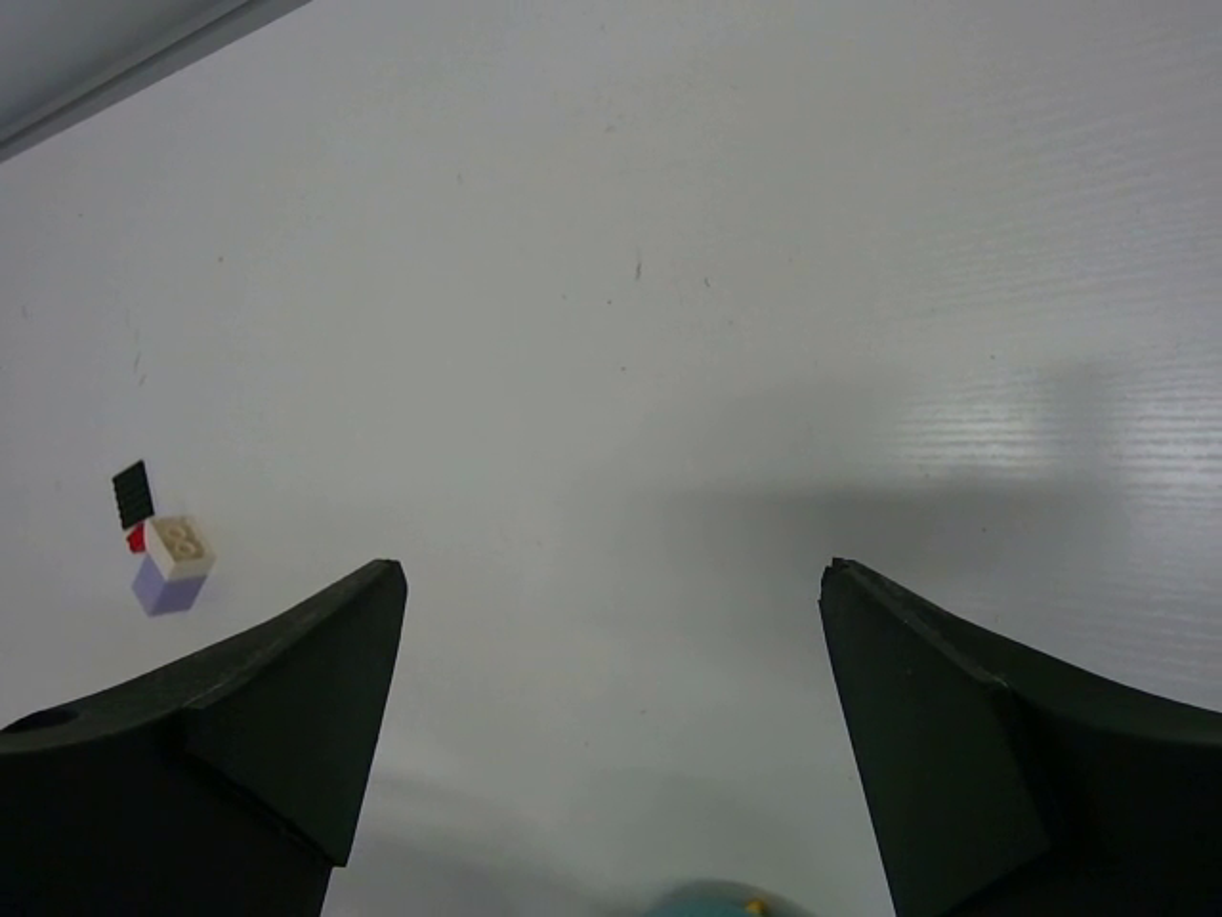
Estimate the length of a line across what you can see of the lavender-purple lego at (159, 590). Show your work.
Physical size ≈ 4.4 cm
Endpoints: (134, 581), (193, 602)
Apparent size = √((193 - 134)² + (602 - 581)²) = 63 px
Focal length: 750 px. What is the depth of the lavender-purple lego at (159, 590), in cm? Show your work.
Distance from the camera = focal length · physical size / apparent size = 750 · 4.4 / 63 = 52.4 cm
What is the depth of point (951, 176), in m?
0.299
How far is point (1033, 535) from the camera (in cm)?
28.9
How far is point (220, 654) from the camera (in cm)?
9.5
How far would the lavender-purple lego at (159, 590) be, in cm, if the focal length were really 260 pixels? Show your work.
Distance from the camera = focal length · physical size / apparent size = 260 · 4.4 / 63 = 18.2 cm
